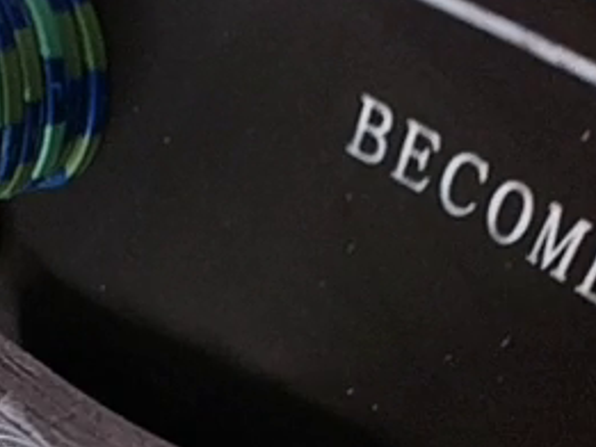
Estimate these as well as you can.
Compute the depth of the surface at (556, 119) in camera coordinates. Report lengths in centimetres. 7.1 centimetres.
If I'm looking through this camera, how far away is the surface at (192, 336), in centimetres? 11.3 centimetres.
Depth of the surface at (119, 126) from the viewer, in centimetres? 11.1 centimetres.
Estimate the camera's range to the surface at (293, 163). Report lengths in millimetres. 92 millimetres.
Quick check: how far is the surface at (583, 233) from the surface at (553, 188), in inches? 0.2 inches.
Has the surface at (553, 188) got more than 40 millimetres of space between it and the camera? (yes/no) Yes.
